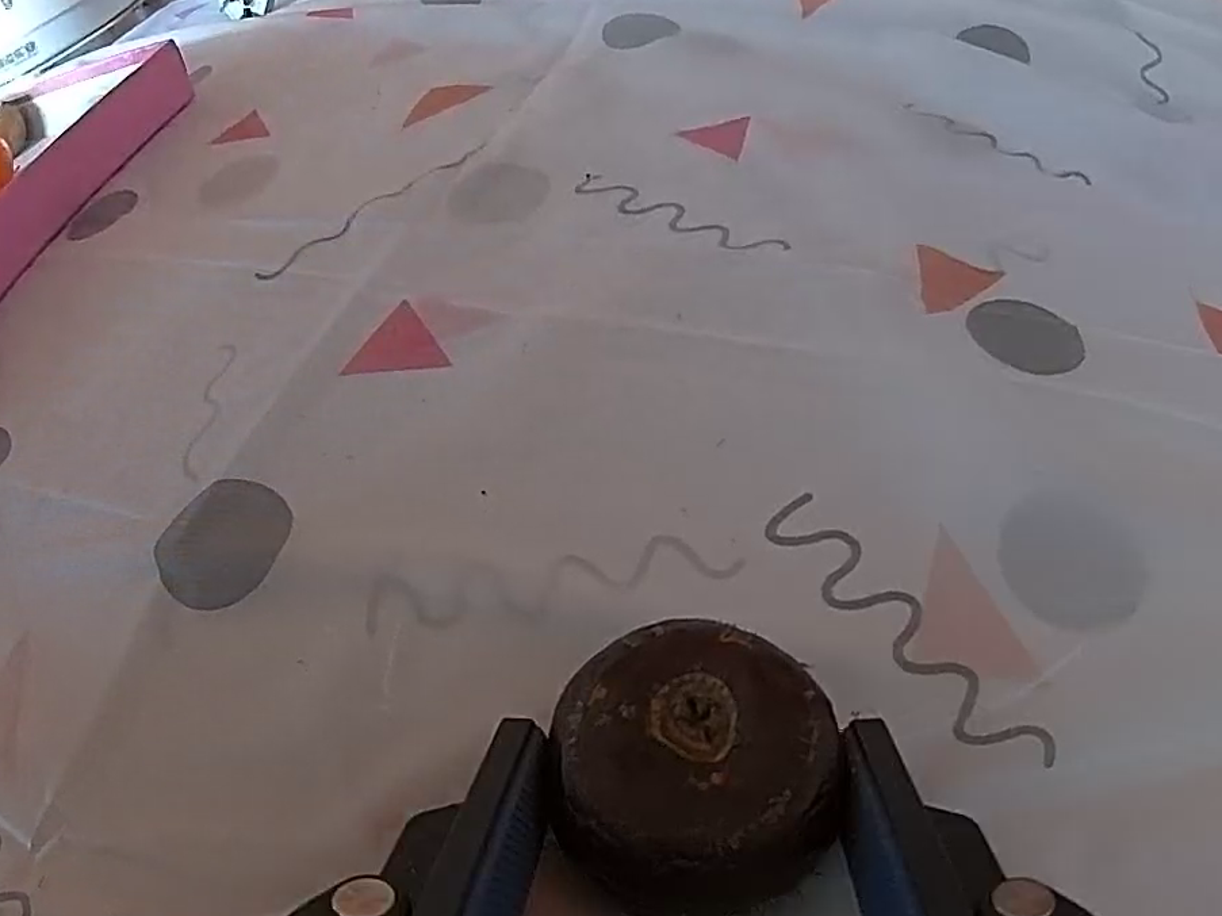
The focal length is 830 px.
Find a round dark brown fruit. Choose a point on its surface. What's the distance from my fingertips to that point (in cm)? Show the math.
Where the fingertips would meet: at (695, 748), depth: about 12.9 cm
Round dark brown fruit: at (696, 757), depth: about 10.5 cm
Ahead = object depth - fingertip depth = 10.5 - 12.9 = -2.4 cm
Right of the fingertips: about 0.0 cm
Down from the fingertips: about -0.6 cm
Distance = sqrt(ahead^2 + right^2 + down^2) = sqrt((-2.4)^2 + 0.0^2 + (-0.6)^2) = 2.5 cm
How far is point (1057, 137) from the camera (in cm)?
24.1
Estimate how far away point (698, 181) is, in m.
0.223
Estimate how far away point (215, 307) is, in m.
0.194
